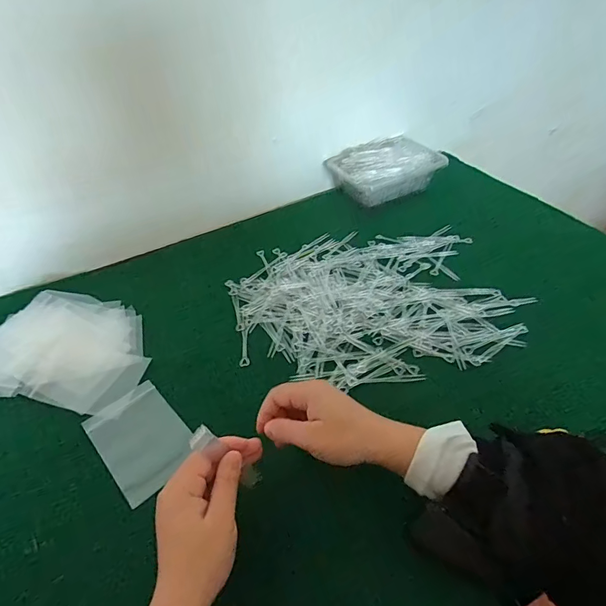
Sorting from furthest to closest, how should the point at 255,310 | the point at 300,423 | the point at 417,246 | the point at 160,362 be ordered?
the point at 417,246 > the point at 255,310 > the point at 160,362 > the point at 300,423

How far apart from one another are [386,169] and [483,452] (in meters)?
0.48

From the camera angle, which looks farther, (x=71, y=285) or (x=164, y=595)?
(x=71, y=285)

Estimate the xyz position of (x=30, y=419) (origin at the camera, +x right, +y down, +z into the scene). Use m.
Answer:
(-0.294, 0.125, 0.445)

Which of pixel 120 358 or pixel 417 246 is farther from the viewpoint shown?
pixel 417 246

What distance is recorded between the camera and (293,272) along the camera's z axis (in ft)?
1.95

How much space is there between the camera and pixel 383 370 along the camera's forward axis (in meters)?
0.47

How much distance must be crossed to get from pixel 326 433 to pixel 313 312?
0.691 feet

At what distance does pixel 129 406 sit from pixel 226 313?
0.16 metres

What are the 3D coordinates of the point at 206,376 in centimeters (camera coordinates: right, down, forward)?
(-11.3, 8.5, 48.3)

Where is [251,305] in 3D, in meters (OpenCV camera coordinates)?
(-0.069, 0.004, 0.555)

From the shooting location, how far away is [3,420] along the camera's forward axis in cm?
44.7

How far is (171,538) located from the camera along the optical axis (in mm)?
295

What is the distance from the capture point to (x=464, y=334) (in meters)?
0.49

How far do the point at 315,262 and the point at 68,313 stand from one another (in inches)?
13.38

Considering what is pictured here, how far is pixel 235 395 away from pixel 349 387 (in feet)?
0.42

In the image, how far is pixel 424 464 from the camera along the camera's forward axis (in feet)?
1.06

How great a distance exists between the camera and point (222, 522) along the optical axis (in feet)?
1.01

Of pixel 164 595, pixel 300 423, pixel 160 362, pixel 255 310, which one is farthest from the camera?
pixel 255 310

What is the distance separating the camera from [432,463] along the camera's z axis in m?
0.32

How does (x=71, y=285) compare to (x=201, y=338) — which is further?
(x=71, y=285)

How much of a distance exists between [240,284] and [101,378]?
0.21 meters

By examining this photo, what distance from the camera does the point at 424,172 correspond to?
68.5cm
